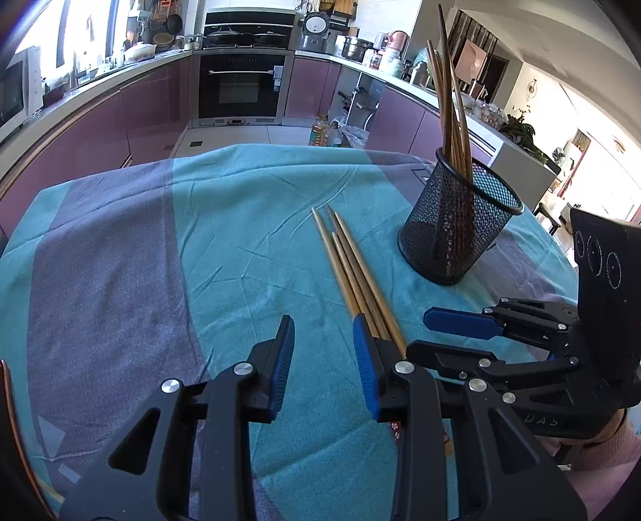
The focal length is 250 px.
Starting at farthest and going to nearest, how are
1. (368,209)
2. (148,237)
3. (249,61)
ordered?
(249,61), (368,209), (148,237)

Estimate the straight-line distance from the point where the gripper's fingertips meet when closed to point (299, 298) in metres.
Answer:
0.03

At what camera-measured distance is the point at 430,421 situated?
0.05 metres

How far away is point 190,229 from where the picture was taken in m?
0.18

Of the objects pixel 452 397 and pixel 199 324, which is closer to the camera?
pixel 452 397

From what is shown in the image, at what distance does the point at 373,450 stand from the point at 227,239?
174 millimetres

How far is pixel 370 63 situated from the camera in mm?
1355

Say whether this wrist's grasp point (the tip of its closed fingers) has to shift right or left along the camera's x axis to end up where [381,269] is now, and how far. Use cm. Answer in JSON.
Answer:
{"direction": "right", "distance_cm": 4.6}

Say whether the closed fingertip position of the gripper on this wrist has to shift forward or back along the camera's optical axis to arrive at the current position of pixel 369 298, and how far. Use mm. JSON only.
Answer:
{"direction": "forward", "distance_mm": 34}

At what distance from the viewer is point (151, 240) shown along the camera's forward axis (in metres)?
0.17

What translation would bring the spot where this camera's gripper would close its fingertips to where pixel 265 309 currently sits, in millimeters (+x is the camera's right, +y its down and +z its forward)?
(-36, -2, 19)

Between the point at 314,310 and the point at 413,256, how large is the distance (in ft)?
0.31

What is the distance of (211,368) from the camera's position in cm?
11.8

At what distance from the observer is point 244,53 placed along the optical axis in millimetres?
1449

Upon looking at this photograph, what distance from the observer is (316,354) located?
0.14 metres

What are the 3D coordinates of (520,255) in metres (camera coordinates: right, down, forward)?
(0.271, -0.002, 0.257)

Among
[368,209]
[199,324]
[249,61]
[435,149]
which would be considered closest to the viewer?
[199,324]

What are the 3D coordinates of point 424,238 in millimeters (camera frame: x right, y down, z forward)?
(80, -15, 184)

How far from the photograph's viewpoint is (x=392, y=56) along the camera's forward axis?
1.21 meters

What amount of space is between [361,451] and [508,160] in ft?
2.79

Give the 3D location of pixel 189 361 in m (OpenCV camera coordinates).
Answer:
(-0.076, 0.059, 0.116)

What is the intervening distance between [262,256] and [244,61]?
86.94 inches

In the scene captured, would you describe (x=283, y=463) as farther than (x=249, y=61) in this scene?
No

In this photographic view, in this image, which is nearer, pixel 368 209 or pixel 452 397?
pixel 452 397

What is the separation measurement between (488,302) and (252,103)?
2.34 metres

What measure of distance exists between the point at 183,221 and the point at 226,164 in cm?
9.7

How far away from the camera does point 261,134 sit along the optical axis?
1918 millimetres
